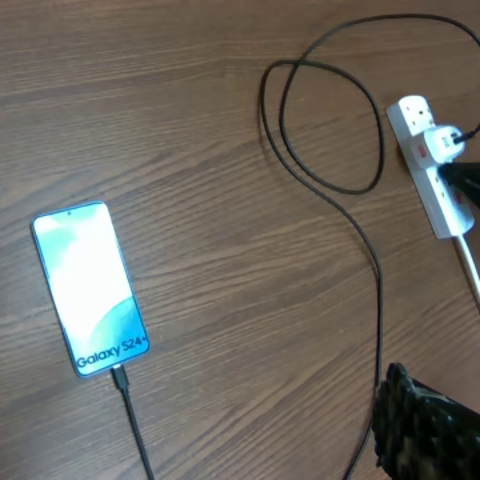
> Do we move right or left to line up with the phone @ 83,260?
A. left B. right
A
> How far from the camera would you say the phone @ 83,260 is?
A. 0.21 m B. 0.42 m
B
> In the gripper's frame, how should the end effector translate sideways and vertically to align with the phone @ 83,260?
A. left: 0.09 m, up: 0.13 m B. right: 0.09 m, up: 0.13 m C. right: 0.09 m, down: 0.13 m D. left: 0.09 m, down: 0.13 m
D
